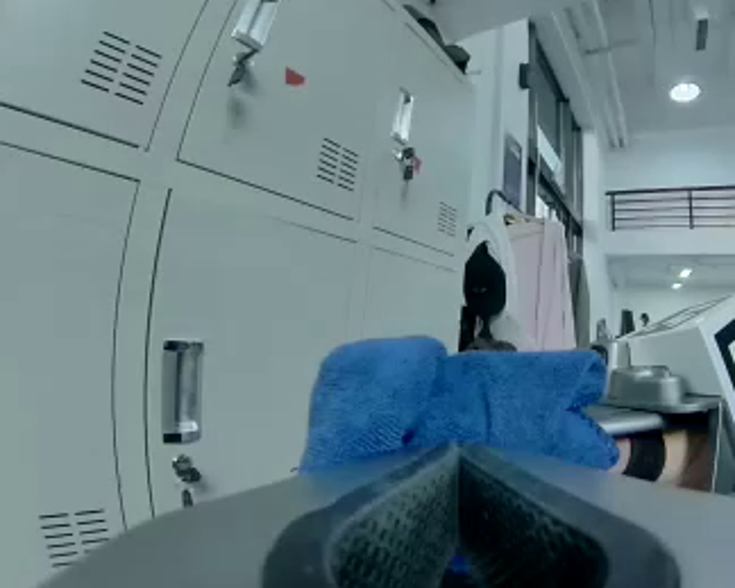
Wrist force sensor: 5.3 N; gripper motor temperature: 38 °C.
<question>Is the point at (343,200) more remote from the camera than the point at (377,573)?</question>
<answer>Yes.</answer>
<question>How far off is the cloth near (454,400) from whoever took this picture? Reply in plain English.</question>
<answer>It's roughly 10.0 centimeters from the lens.</answer>
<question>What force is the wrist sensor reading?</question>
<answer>The wrist force sensor is reading 5.3 N.</answer>
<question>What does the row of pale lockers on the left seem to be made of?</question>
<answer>Painted metal</answer>
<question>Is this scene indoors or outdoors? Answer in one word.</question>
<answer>Indoors</answer>
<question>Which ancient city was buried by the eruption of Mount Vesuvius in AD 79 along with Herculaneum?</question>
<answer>Pompeii</answer>
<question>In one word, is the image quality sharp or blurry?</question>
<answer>Blurry</answer>
